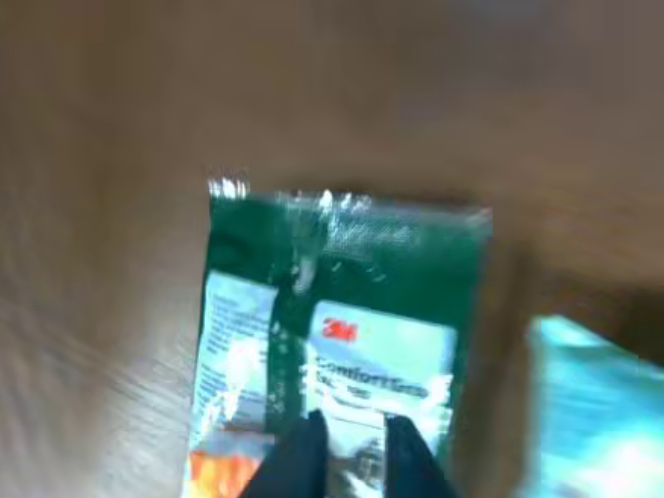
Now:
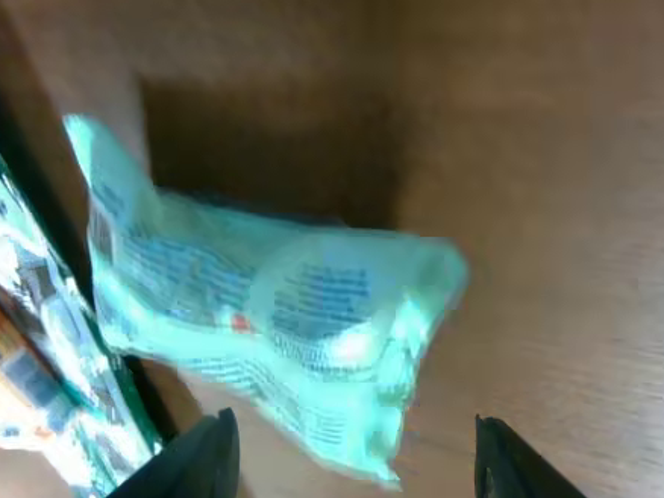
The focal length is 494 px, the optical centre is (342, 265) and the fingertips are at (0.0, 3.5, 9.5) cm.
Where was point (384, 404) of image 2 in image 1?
out of view
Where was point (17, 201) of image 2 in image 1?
[447, 400]
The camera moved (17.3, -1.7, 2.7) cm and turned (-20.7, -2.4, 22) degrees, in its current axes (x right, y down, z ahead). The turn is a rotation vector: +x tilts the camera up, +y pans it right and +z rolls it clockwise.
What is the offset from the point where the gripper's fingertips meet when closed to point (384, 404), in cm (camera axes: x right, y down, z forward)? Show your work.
In image 1: out of view, so can't triangulate
Depth by eye ~ 12.3 cm
Right of the camera = (x - centre x) * depth / focal length = (384 - 342) * 12.3 / 494 = 1.0 cm
Down from the camera = (y - centre y) * depth / focal length = (404 - 265) * 12.3 / 494 = 3.5 cm
From the fingertips = (right, down, depth) - fingertips = (1.0, 3.5, 12.3) - (0.0, 3.5, 9.5) = (1.0, 0.0, 2.8) cm
Between the fingers? no
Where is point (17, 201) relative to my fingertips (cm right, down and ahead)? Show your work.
In image 1: (447, 400)
Lens distortion: small
Corrected for the turn = (447, 400) rotated by (20.7, 2.4, -22) degrees = (475, 170)
Disparity in x = 475 - 17 = 458 px
Pixels from centre = 475 - 342 = 133 px
Depth = (focal length * move right - pixels from centre * move ahead) / disparity = (494 * 17.3 - 133 * 2.7) / 458 = (8546.2 - 359.1) / 458 = 8187.1 / 458 = 17.9 cm
Right of the camera = (x - centre x) * depth / focal length = (17 - 342) * 17.9 / 494 = -11.8 cm
Down from the camera = (y - centre y) * depth / focal length = (201 - 265) * 17.9 / 494 = -2.3 cm
From the fingertips = (right, down, depth) - fingertips = (-11.8, -2.3, 17.9) - (0.0, 3.5, 9.5) = (-11.8, -5.8, 8.4) cm
Between the fingers? no
